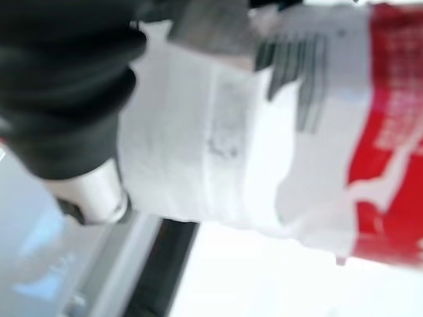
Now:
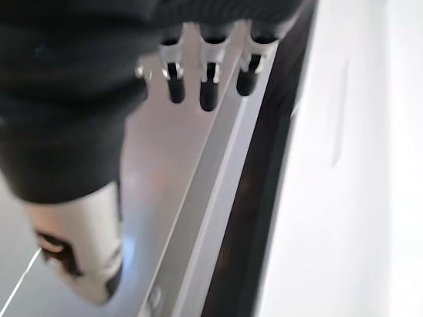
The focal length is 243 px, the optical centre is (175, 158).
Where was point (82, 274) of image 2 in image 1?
on the gripper
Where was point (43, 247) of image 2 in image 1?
on the gripper
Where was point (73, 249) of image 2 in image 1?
on the gripper
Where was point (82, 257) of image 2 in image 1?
on the gripper
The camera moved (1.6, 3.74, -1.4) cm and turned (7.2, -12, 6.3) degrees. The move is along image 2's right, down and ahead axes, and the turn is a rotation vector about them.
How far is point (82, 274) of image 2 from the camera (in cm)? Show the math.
Match in image 1: it moves with the camera, so can't triangulate
Depth by eye ≈ 9.1 cm
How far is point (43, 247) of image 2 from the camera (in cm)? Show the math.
Match in image 1: it moves with the camera, so can't triangulate
Depth by eye ≈ 8.4 cm
